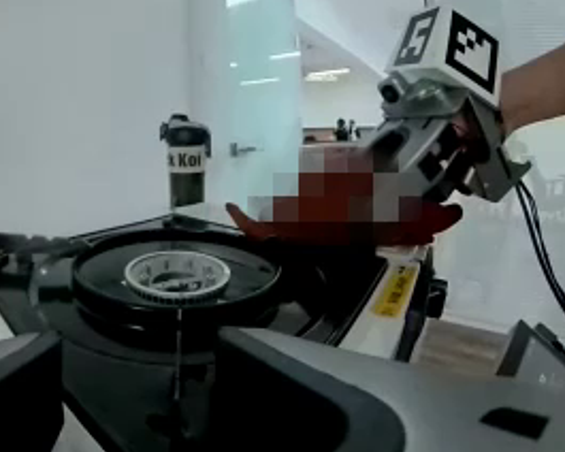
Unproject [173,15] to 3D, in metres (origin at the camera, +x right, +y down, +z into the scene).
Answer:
(-0.398, -0.896, 1.148)

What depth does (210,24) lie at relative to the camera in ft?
4.431

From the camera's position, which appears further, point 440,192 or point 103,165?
point 103,165

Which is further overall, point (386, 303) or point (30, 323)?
point (386, 303)

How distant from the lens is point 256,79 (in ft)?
5.684

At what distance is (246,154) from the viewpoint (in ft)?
5.740

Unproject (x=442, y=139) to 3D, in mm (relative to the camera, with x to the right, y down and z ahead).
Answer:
(129, -63, 262)

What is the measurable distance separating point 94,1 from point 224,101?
2.644 ft

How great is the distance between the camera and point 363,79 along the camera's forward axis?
3.156 m

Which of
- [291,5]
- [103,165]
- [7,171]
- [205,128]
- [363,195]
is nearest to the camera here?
[363,195]

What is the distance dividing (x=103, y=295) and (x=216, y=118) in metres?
1.504

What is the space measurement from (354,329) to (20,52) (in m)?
1.073

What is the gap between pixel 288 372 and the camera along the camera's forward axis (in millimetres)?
79

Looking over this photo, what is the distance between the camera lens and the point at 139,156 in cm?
114.8

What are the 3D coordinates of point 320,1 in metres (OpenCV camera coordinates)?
(0.405, -1.623, 2.187)

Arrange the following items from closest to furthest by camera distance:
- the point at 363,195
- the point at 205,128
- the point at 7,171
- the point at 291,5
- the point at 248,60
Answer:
the point at 363,195 < the point at 205,128 < the point at 7,171 < the point at 248,60 < the point at 291,5

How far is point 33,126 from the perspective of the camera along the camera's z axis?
2.432 feet

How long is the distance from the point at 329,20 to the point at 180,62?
65.76 inches

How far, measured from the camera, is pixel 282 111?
6.566 feet

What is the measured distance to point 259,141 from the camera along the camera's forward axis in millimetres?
1829

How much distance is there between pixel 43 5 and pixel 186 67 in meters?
0.680

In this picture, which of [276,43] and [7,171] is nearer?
[7,171]

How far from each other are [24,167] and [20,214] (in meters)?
0.153
